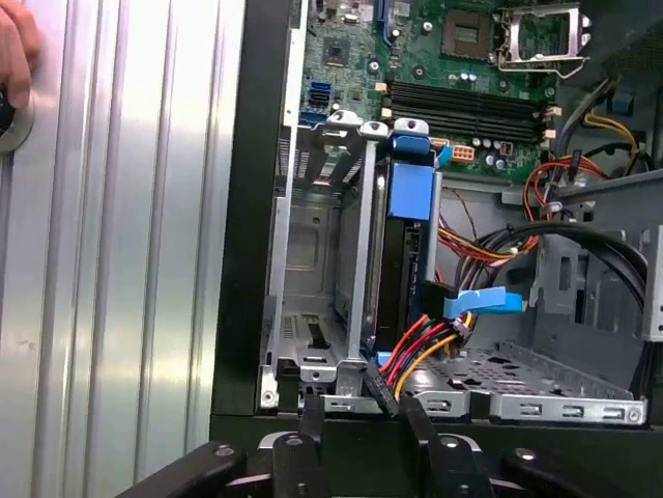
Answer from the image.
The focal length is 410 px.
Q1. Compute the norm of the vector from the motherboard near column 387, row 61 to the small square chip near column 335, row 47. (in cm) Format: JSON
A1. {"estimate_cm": 4.6}

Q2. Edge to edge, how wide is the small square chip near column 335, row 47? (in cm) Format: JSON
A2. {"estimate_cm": 2.1}

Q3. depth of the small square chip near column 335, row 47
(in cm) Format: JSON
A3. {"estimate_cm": 33.7}

